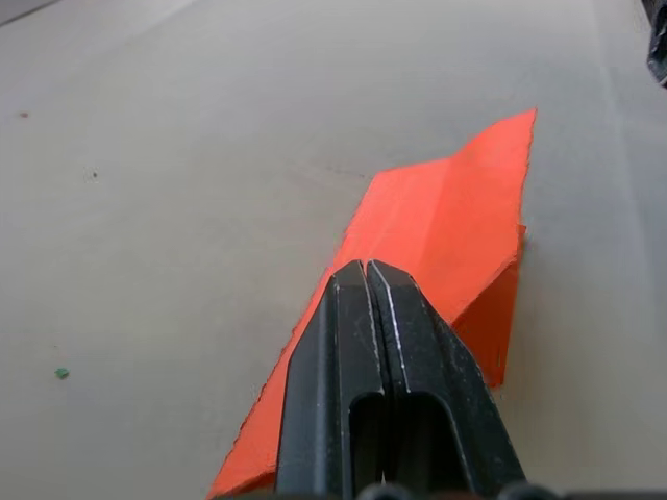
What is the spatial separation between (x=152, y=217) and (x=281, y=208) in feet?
0.167

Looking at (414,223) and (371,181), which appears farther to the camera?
(371,181)

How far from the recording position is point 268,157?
190mm

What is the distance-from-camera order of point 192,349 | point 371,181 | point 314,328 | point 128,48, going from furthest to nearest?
point 128,48, point 371,181, point 192,349, point 314,328

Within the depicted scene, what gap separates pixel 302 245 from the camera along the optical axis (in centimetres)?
16.1

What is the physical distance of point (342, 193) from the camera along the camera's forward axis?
182 millimetres

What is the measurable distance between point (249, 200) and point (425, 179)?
2.87 inches

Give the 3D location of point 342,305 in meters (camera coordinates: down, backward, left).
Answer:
(0.010, -0.070, -0.002)

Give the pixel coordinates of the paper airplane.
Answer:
(448, 218)

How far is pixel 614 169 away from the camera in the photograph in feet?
0.750

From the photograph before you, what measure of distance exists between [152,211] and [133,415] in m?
0.079

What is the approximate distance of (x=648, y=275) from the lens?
18.0cm

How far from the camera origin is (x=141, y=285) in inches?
5.53

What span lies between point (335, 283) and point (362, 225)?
92 millimetres

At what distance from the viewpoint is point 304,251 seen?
15.9cm

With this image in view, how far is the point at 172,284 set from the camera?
0.142m

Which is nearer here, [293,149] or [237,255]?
[237,255]

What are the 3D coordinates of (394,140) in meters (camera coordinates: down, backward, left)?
(-0.056, -0.211, -0.032)
